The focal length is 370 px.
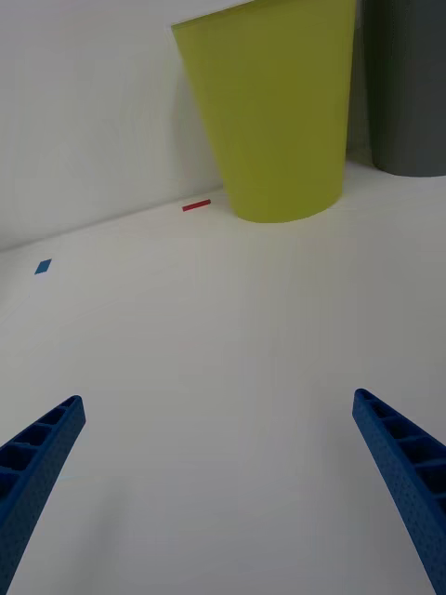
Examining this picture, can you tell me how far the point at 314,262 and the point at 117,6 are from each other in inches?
15.46

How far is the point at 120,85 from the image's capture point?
1.614ft

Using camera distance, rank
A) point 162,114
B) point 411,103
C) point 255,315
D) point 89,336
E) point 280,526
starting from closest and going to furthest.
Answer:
point 280,526
point 255,315
point 89,336
point 411,103
point 162,114

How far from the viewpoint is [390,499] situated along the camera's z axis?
194 millimetres

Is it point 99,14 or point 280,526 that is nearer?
point 280,526

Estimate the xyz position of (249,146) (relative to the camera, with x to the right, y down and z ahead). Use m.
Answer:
(0.031, -0.172, 0.410)

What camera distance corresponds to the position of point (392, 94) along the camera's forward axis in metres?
0.441

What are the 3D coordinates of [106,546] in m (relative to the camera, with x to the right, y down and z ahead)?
(-0.067, 0.143, 0.210)

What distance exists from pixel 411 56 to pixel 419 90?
1.48 inches

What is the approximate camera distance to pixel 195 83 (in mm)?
399

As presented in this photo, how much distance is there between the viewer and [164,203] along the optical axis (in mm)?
608

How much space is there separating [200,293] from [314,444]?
0.203 m

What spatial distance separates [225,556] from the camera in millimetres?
192

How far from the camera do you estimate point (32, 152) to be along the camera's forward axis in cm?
53.2

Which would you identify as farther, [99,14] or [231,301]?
[99,14]

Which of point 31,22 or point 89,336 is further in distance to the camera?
point 31,22

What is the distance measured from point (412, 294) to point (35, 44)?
0.524 metres

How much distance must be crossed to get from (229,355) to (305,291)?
10.1 cm

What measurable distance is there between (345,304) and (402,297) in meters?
0.047

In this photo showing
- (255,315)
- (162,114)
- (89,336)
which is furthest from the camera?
(162,114)

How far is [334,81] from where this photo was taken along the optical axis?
376mm

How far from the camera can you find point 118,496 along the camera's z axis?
0.761ft

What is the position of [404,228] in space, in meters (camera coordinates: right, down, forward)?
(0.197, -0.077, 0.391)
